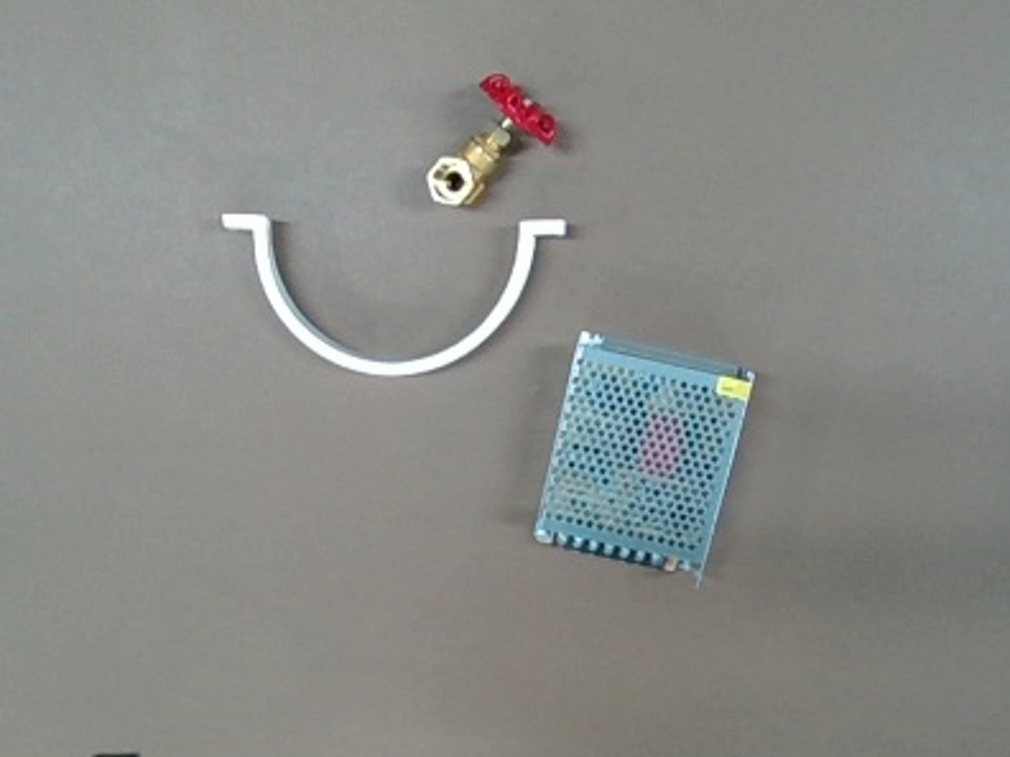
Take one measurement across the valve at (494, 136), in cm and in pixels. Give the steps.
Real size ≈ 7.6 cm
Edges: (437, 203), (529, 97)
Size in the image = sqrt((529 - 437)^2 + (203 - 97)^2) = 140 px
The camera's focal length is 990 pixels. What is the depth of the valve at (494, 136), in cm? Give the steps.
Distance from the camera = focal length * real size / size in the image = 990 * 7.6 / 140 = 53.7 cm
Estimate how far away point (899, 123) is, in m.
0.563
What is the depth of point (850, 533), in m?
0.604
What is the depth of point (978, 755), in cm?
62.2
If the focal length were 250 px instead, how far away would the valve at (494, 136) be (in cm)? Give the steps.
Distance from the camera = focal length * real size / size in the image = 250 * 7.6 / 140 = 13.6 cm
